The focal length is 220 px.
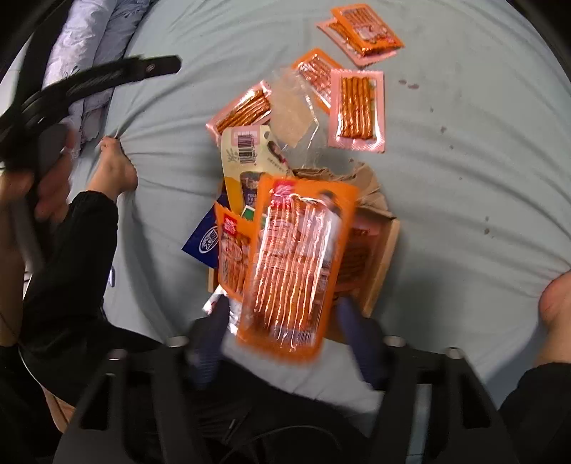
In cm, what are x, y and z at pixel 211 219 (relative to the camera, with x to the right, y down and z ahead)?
(-6.5, -1.9, 18.8)

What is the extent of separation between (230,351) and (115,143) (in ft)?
1.644

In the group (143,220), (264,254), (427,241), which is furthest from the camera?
(143,220)

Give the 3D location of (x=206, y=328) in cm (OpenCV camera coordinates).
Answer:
(-3.3, 3.7, 8.4)

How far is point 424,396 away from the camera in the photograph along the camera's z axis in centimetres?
19.9

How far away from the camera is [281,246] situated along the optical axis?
123 mm

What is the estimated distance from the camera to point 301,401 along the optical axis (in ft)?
0.879

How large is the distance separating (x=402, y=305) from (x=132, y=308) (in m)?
0.554

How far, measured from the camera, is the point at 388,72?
0.169 metres

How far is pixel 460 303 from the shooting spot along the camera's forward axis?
0.580 ft

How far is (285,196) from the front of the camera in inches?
4.66

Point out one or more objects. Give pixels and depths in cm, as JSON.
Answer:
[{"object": "cardboard box", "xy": [387, 250], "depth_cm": 15.8}]

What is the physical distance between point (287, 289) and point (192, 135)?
0.916 feet

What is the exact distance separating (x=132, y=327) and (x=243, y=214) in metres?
0.546

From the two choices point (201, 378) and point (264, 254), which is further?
point (264, 254)

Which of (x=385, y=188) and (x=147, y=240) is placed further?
(x=147, y=240)

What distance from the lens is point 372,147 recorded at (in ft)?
0.639

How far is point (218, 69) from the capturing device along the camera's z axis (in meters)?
0.247
